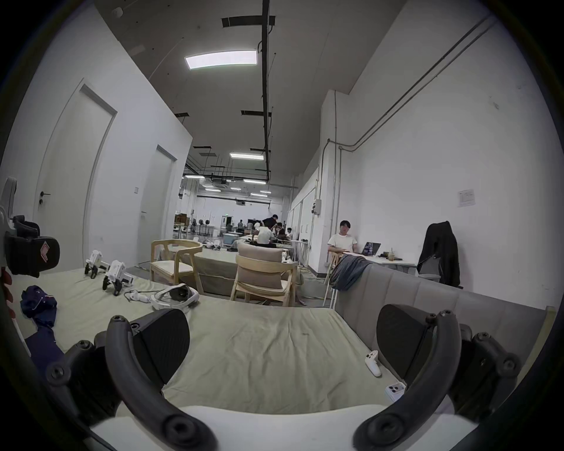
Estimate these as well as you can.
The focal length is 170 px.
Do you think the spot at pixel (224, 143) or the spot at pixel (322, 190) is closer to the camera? The spot at pixel (322, 190).
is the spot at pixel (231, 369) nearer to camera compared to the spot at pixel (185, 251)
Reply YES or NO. YES.
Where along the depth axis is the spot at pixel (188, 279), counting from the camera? 1.91 meters.
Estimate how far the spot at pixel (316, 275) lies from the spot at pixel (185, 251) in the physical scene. 3.02 meters.
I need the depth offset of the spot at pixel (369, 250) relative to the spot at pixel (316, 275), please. -1.54 meters.
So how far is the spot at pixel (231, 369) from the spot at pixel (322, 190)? 4.10 meters.
